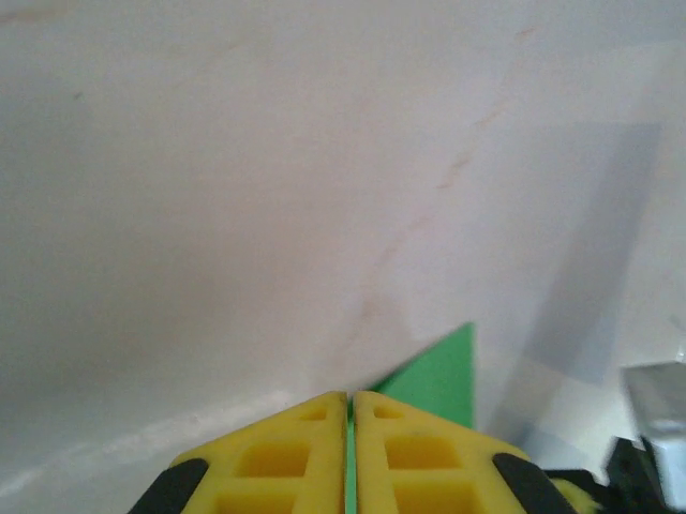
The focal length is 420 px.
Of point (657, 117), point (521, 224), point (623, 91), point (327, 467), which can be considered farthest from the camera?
point (657, 117)

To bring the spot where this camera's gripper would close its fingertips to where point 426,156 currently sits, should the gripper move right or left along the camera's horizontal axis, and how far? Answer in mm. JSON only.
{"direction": "right", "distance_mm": 26}

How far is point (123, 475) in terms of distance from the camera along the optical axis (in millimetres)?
101

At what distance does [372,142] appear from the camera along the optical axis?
0.124 meters

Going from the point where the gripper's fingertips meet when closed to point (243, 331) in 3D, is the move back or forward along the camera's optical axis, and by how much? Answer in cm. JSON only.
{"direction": "forward", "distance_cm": 1.9}

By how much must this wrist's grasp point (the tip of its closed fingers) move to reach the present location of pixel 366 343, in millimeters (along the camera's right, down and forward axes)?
(6, -6, 49)

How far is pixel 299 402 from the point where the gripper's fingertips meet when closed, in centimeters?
4.0

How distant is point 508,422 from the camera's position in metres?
0.224

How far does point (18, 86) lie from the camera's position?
0.073 m

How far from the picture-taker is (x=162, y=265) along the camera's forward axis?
3.75 inches

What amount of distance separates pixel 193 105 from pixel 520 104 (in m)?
0.129

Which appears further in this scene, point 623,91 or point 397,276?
point 623,91

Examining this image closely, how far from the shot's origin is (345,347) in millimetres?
136

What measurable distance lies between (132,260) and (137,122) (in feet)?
0.096

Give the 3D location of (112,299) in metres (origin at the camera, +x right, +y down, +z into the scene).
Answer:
(-0.050, 0.009, 0.090)

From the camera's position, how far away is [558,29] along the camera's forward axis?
170 mm

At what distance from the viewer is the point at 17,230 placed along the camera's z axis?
78 mm

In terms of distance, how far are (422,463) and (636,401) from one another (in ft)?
0.472

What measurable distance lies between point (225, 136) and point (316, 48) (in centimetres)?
3.4

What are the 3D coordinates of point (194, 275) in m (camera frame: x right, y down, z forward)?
(-0.036, 0.005, 0.100)

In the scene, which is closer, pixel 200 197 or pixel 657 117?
pixel 200 197

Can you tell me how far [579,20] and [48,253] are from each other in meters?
0.210

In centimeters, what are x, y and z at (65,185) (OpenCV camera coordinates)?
(-5.4, -1.4, 8.1)

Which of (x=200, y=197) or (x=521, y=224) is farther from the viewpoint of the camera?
(x=521, y=224)

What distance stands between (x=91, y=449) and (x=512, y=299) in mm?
172

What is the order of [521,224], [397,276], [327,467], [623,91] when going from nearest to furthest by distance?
[327,467]
[397,276]
[521,224]
[623,91]

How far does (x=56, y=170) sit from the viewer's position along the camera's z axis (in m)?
0.079
